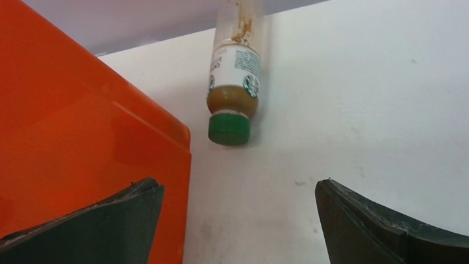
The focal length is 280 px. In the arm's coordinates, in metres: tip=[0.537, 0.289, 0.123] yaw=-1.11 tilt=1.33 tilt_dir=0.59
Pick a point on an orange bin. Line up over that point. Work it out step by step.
Orange bin: pixel (73, 135)
Where the gripper would land: (302, 219)
Error right in the picture ≈ -0.113 m
Error up in the picture ≈ 0.044 m
Picture right, in the arm's axes = (cos(yaw), sin(yaw)) = (cos(-1.11), sin(-1.11)) = (0.445, -0.896)
Picture up, in the arm's axes = (-sin(yaw), cos(yaw)) = (0.896, 0.445)
Move = error right × picture right + error up × picture up = -0.113 × (0.445, -0.896) + 0.044 × (0.896, 0.445) = (-0.011, 0.121) m
New position = tip + move = (0.537, 0.289) + (-0.011, 0.121) = (0.526, 0.410) m
Distance to move = √((-0.011)² + 0.121²) = 0.121 m
Lined up before moving (within 0.02 m)? 0.121 ≥ 0.02, so no
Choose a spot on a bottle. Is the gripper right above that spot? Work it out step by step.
Bottle: pixel (235, 66)
Where the gripper would land: (302, 219)
Error right in the picture ≈ -0.036 m
Error up in the picture ≈ 0.139 m
Picture right, in the arm's axes = (cos(yaw), sin(yaw)) = (cos(-1.11), sin(-1.11)) = (0.445, -0.896)
Picture up, in the arm's axes = (-sin(yaw), cos(yaw)) = (0.896, 0.445)
Move = error right × picture right + error up × picture up = -0.036 × (0.445, -0.896) + 0.139 × (0.896, 0.445) = (0.109, 0.094) m
New position = tip + move = (0.537, 0.289) + (0.109, 0.094) = (0.646, 0.383) m
Distance to move = √(0.109² + 0.094²) = 0.144 m
Lined up (within 0.02 m)? 0.144 ≥ 0.02, so no
